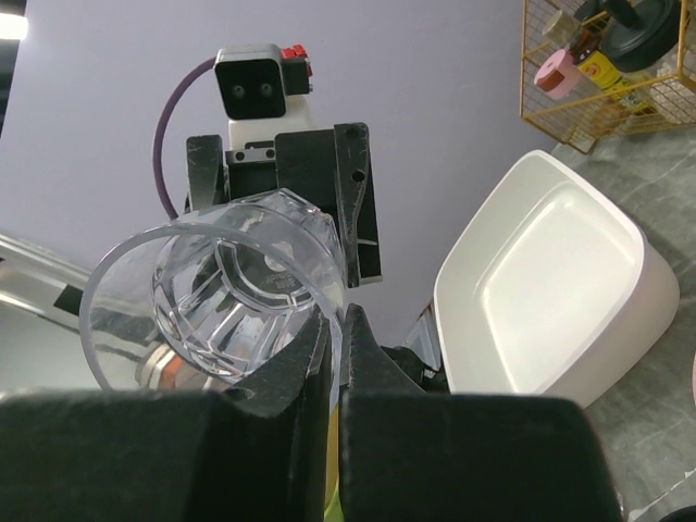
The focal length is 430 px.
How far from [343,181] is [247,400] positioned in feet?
0.633

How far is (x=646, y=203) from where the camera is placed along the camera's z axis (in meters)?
0.471

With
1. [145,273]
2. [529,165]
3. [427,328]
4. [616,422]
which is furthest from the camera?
[427,328]

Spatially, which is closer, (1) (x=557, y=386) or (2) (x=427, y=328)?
(1) (x=557, y=386)

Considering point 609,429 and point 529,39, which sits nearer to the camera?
point 609,429

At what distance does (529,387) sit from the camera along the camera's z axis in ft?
1.689

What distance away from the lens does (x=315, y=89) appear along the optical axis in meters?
0.718

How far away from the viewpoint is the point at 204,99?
0.722 meters

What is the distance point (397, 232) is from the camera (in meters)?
0.824

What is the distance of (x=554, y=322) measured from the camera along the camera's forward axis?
0.526m

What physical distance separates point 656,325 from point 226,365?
14.67 inches

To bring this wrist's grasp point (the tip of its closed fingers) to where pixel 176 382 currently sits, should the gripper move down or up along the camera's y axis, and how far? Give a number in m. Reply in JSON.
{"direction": "down", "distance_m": 0.026}

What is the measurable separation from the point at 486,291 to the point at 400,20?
458 mm

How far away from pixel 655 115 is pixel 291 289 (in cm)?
46.6

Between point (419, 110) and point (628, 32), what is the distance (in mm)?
390

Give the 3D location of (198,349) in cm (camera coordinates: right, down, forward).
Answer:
(-5.8, 3.4, 15.8)

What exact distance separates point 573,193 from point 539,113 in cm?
12.3

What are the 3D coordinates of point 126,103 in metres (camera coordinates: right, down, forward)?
(-0.395, -0.266, 0.728)

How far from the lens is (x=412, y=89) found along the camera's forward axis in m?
0.718

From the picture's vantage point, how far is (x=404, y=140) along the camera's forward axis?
0.752 meters

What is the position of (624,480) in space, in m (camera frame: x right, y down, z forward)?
(0.228, 0.188, 0.358)

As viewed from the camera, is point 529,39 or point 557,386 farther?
point 529,39

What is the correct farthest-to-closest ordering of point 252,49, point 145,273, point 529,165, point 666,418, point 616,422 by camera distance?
point 529,165 → point 616,422 → point 666,418 → point 252,49 → point 145,273

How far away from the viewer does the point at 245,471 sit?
41 millimetres

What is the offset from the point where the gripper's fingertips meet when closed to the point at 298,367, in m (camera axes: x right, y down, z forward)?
(-0.007, 0.004, -0.061)

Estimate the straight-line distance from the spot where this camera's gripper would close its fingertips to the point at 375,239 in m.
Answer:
0.129

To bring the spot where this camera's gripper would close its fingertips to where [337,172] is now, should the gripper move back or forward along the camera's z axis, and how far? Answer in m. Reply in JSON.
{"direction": "forward", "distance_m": 0.108}
